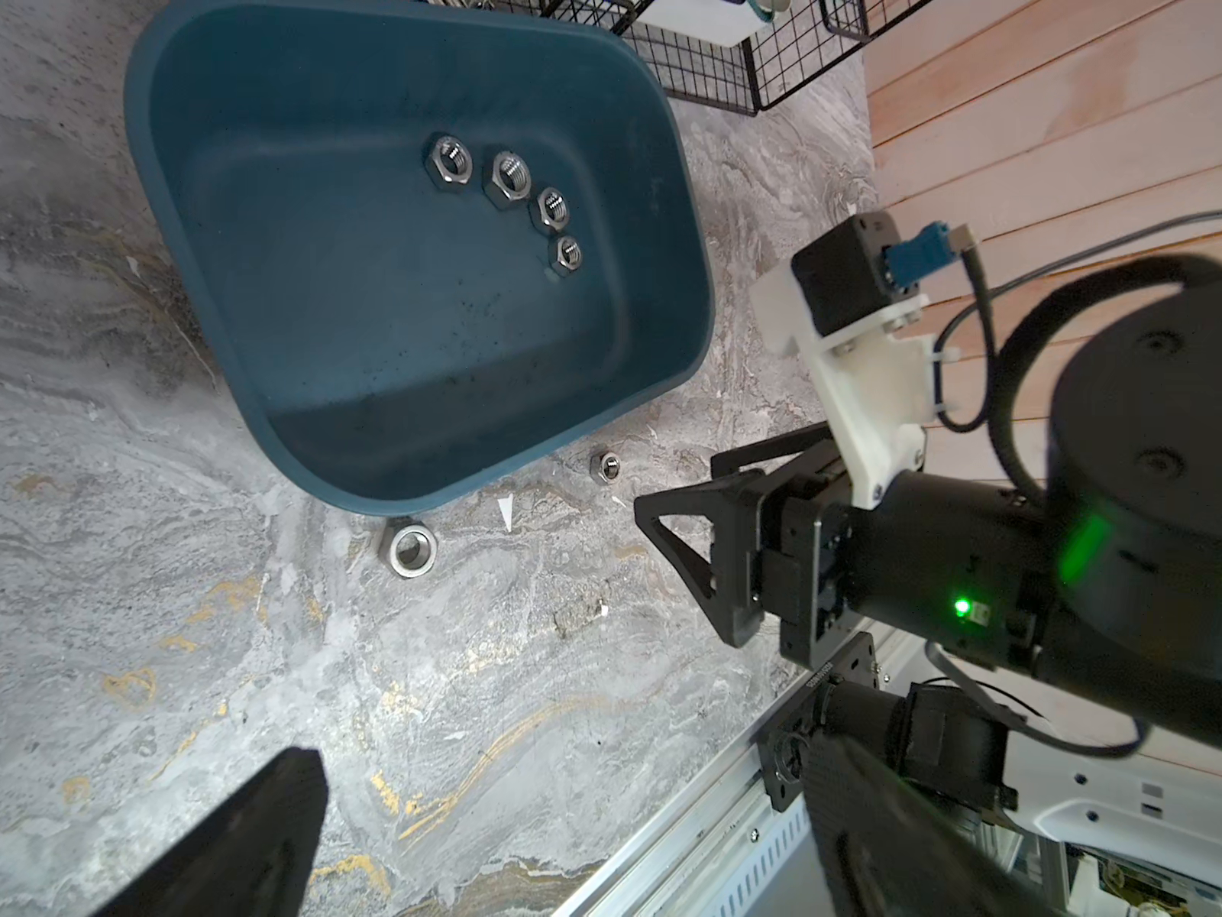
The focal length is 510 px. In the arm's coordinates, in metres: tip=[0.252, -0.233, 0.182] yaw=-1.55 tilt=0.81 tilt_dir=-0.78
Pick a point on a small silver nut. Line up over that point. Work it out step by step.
Small silver nut: pixel (449, 160)
Spot straight below the gripper: (340, 609)
Offset right in the image ≈ 0.042 m
Offset up in the image ≈ 0.203 m
Image right, in the arm's axes = (cos(yaw), sin(yaw)) = (cos(-1.55), sin(-1.55)) = (0.021, -1.000)
Image up, in the arm's axes = (-sin(yaw), cos(yaw)) = (1.000, 0.021)
Move = offset right · image right + offset up · image up = 0.042 · (0.021, -1.000) + 0.203 · (1.000, 0.021) = (0.204, -0.038) m
Target = tip + move = (0.252, -0.233) + (0.204, -0.038) = (0.456, -0.271) m
Length of the move = √(0.204² + (-0.038)²) = 0.208 m
Lined up to begin with (within 0.02 m)? 0.208 ≥ 0.02, so no
